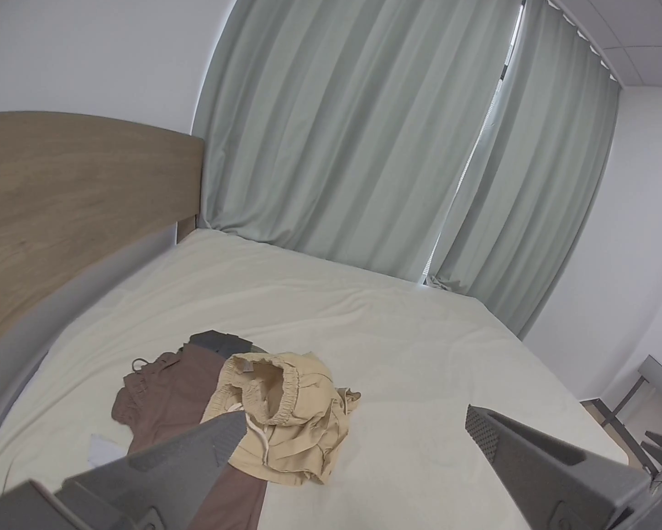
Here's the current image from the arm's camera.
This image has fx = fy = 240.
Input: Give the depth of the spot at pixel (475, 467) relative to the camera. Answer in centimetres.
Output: About 35.9 centimetres
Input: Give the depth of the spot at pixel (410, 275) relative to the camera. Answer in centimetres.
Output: About 150.8 centimetres
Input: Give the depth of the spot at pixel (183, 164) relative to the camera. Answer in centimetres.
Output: About 94.2 centimetres
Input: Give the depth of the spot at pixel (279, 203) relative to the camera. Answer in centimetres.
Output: About 127.6 centimetres
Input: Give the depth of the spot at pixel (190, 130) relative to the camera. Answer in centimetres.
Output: About 104.2 centimetres
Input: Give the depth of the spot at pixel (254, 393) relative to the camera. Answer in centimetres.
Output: About 37.2 centimetres
